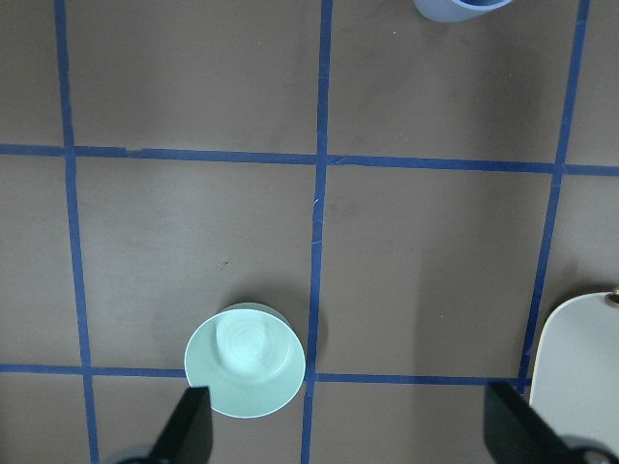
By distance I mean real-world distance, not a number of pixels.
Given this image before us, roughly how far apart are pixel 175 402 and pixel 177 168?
262mm

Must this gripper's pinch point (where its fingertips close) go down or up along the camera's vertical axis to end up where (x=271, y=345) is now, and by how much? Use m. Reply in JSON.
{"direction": "down", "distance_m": 0.065}

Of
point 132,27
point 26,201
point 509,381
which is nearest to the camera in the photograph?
point 132,27

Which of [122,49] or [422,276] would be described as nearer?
[122,49]

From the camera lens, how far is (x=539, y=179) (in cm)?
44.8

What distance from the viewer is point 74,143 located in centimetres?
43.5

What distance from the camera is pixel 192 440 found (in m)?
0.124

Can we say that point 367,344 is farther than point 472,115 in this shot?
Yes

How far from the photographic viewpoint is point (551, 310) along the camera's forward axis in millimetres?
483

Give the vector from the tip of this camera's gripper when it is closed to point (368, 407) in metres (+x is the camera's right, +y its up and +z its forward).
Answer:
(0.052, -0.140, 0.348)

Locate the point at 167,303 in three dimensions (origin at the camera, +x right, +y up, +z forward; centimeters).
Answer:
(-15.2, -7.5, 47.5)

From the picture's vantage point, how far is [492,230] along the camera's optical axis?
46.0cm

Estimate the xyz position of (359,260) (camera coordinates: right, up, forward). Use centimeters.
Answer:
(5.0, -3.0, 46.6)

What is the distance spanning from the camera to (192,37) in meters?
0.413

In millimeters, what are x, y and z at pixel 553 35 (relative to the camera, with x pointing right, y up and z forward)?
(225, 183, 416)

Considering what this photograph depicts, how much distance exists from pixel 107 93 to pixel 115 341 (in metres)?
0.258

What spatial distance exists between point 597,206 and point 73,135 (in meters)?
0.524

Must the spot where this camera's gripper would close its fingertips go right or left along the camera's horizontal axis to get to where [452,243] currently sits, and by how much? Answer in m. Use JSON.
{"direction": "right", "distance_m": 0.133}

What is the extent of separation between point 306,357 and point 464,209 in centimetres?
23.0

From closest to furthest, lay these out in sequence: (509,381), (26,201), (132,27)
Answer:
(132,27) < (26,201) < (509,381)

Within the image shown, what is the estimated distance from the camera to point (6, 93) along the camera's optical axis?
42.3 cm

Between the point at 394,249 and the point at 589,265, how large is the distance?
0.207 m

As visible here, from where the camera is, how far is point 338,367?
49.6cm

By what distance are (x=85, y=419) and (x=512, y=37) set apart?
59.8 cm

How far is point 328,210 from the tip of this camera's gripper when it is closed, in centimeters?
30.4

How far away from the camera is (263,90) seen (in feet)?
1.394

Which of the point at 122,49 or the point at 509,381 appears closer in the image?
the point at 122,49
